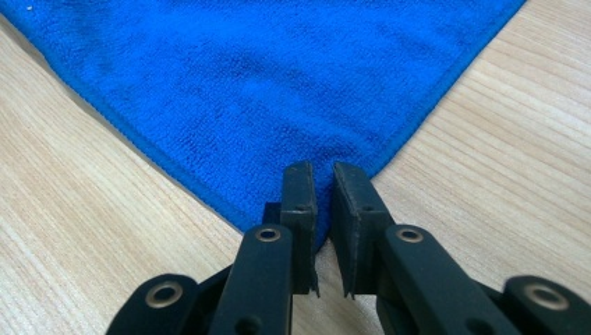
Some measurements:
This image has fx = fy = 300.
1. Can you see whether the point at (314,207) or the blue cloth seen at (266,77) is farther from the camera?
blue cloth seen at (266,77)
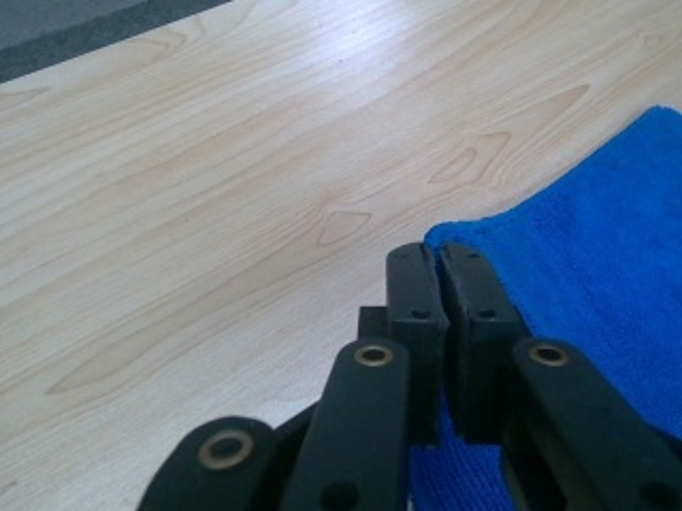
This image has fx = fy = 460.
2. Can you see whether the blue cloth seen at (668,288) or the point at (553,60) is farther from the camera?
point at (553,60)
